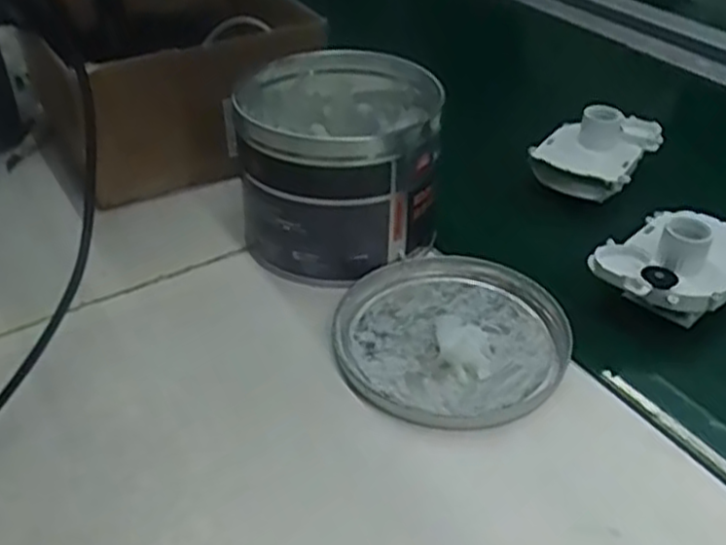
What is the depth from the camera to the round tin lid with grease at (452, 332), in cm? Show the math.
Opposite edges: (331, 338), (573, 338)
Real span across the line of sight ≈ 13.9 cm
Span in pixels = 573 − 331 = 242 px
Focal length ≈ 760 px
Depth = focal length × real span / span in pixels = 760 × 13.9 / 242 = 43.7 cm
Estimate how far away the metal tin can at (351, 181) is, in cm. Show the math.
Opposite edges: (337, 49), (337, 284)
Real span across the line of sight ≈ 15.7 cm
Span in pixels = 284 − 49 = 235 px
Depth = focal length × real span / span in pixels = 760 × 15.7 / 235 = 50.8 cm
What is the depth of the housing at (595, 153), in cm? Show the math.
Opposite edges: (557, 191), (655, 121)
Real span across the line of sight ≈ 9.1 cm
Span in pixels = √((655 − 557)² + (191 − 121)²) = 120 px
Depth = focal length × real span / span in pixels = 760 × 9.1 / 120 = 57.6 cm
